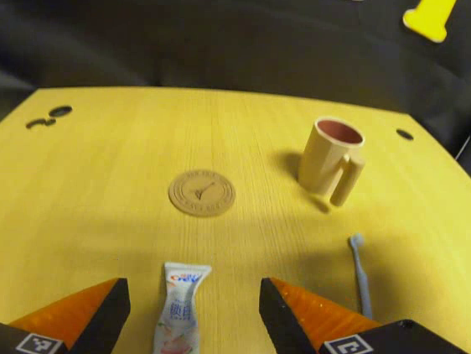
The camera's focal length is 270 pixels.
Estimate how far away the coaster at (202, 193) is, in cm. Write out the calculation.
Physical span ~ 8.9 cm
Opposite edges: (168, 193), (235, 193)
Span in the image = 235 - 168 = 67 px
Depth = focal length * physical span / span in the image = 270 * 8.9 / 67 = 35.9 cm
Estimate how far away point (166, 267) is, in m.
0.242
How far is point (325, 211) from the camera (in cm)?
33.0
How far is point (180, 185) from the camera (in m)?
0.365
